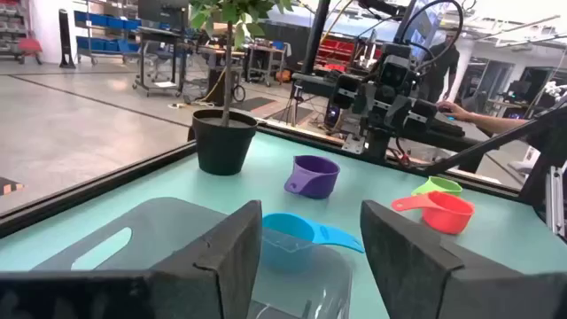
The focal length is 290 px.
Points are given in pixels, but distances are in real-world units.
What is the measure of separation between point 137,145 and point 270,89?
369.5 cm

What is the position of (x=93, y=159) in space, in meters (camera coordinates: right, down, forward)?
(-1.565, -0.020, 2.313)

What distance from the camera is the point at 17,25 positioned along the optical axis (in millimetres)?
4597

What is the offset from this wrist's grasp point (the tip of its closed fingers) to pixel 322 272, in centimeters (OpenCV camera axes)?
(2.6, 8.9, 17.1)

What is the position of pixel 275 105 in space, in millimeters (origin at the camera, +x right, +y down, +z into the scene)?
(-184, -1051, 5261)

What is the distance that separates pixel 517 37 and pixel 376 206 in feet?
17.72

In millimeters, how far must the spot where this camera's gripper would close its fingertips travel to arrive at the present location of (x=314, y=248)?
182

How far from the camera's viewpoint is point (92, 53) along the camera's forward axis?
203.57 inches

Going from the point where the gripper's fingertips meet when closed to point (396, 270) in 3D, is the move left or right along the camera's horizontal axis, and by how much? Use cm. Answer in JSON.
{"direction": "right", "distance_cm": 2.0}

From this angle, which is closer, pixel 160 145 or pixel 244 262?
pixel 244 262

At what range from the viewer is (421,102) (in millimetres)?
515

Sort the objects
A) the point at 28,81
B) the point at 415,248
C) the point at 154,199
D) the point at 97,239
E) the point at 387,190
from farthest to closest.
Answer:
the point at 28,81 → the point at 387,190 → the point at 154,199 → the point at 97,239 → the point at 415,248

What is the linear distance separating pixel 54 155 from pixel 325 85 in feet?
7.59

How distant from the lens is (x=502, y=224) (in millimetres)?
541

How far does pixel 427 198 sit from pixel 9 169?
261.9cm

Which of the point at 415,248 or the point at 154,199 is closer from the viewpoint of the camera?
the point at 415,248

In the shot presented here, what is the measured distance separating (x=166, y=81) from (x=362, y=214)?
539.3 centimetres

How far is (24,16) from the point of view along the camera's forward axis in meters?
4.59

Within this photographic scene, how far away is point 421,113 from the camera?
521mm

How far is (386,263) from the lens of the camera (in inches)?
3.29

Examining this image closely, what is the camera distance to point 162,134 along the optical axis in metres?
3.11

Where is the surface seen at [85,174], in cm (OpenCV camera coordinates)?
(-147.8, 8.6, 209.6)

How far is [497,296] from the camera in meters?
0.05

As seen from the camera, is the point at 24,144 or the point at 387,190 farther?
the point at 24,144

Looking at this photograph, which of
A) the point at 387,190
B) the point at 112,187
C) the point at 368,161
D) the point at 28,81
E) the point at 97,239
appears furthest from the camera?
the point at 28,81

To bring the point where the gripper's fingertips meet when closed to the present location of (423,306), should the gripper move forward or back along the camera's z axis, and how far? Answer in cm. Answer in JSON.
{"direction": "back", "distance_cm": 4.3}

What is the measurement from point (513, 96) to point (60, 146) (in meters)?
5.63
